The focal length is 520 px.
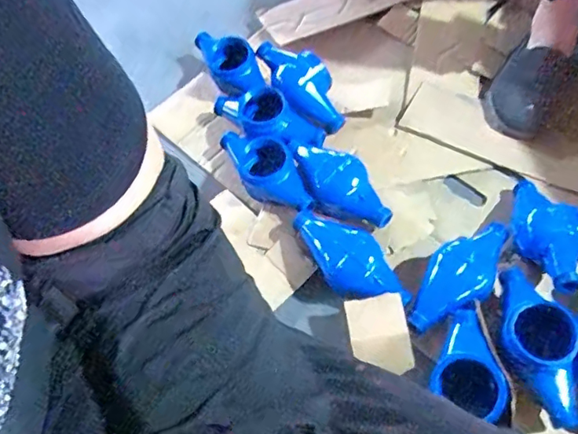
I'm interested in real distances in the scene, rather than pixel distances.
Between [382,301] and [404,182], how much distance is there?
191mm

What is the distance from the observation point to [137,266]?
11.81 inches

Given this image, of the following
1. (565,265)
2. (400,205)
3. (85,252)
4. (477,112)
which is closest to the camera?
(85,252)

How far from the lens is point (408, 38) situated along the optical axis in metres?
1.05

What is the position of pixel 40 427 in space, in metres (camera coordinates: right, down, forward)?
(-0.146, 0.124, 0.313)

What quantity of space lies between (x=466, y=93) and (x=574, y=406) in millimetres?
526

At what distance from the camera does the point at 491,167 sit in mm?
824

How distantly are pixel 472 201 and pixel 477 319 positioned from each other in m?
0.24

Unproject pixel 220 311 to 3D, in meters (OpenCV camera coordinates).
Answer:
(-0.040, 0.056, 0.309)

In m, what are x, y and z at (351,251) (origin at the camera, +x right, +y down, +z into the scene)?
(0.084, 0.047, 0.697)

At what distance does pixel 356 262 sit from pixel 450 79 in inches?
16.99

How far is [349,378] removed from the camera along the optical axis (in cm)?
32.1

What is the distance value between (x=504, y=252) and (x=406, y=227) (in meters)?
0.14

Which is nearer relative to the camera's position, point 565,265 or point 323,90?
point 565,265

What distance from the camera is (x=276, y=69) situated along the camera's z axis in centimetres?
89.4

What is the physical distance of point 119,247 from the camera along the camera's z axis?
299 mm

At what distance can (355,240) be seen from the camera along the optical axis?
0.70 m

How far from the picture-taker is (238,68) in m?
0.92

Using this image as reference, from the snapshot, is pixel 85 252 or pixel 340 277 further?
pixel 340 277

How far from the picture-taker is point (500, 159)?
2.700 ft

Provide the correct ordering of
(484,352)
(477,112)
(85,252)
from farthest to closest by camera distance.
(477,112) → (484,352) → (85,252)

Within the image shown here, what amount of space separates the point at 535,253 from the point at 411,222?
17.8 centimetres

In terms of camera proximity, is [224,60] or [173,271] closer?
[173,271]
